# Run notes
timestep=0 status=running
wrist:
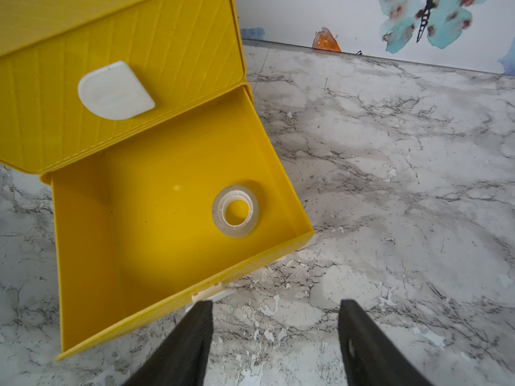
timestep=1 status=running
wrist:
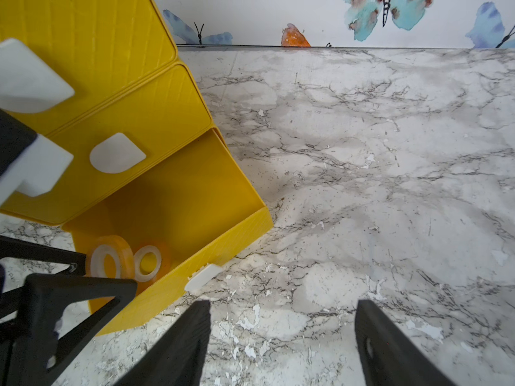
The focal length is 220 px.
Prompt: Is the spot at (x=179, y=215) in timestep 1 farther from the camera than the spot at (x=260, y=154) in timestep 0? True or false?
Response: true

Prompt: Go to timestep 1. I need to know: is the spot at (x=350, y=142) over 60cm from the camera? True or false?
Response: false

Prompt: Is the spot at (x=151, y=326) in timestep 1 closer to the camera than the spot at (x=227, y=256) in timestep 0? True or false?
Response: false

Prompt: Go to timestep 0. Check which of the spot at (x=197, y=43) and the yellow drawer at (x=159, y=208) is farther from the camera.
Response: yellow drawer at (x=159, y=208)

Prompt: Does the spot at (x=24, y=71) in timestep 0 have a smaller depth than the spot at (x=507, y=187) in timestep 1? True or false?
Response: true

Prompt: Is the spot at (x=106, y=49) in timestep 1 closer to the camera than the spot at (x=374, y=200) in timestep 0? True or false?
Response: true

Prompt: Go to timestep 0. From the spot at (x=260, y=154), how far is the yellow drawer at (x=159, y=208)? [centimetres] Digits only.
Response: 12.1

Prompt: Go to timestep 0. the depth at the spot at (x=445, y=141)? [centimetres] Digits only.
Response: 30.5

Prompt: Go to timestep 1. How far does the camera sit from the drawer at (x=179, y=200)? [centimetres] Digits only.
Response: 30.5

